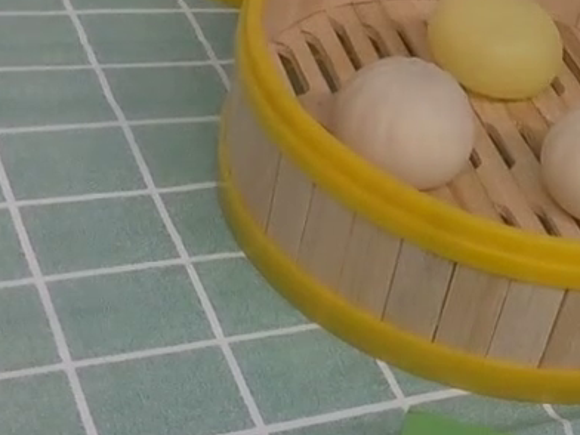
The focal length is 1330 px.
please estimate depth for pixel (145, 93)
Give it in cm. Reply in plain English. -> From where the picture was taken, pixel (145, 93) is about 54.1 centimeters away.
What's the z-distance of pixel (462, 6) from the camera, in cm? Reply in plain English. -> From where the picture was taken, pixel (462, 6) is about 52.9 centimeters away.
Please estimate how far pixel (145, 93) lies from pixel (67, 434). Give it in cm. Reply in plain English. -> Pixel (145, 93) and pixel (67, 434) sit about 17.7 centimeters from each other.
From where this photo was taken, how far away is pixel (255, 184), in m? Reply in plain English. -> In camera coordinates, pixel (255, 184) has a depth of 0.462 meters.
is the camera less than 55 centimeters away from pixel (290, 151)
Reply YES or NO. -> YES
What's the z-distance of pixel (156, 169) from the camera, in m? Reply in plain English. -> Along the camera's viewing axis, pixel (156, 169) is 0.505 meters out.
